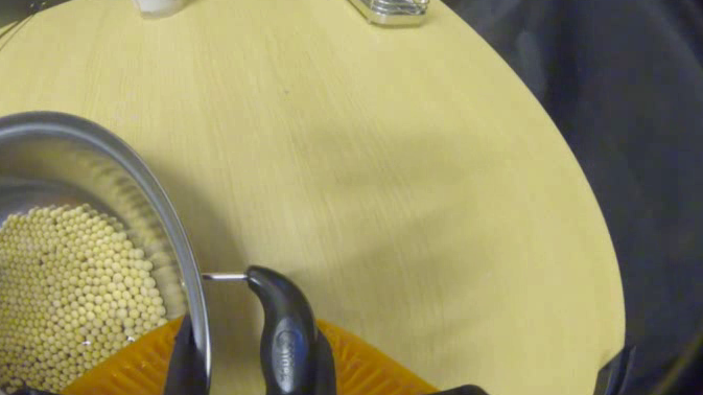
As seen in the photo, which lies farther from the camera: pixel <131, 89> or pixel <448, 31>? Reply in plain English.
Answer:
Depth comparison of pixel <131, 89> and pixel <448, 31>: the farther is pixel <448, 31>.
How far back from the lens is pixel <142, 309>? Reply in plain English.
Answer:
The range from the camera to pixel <142, 309> is 15.6 centimeters.
Which one is closer up, pixel <258, 160> or pixel <200, 281>? Reply in plain English.
Answer:
For pixel <258, 160> versus pixel <200, 281>, closer to the camera is pixel <200, 281>.
Tell me the distance from the viewpoint to pixel <348, 208>. Reply in plain English.
Answer:
Looking through the camera, pixel <348, 208> is about 22.2 centimeters away.
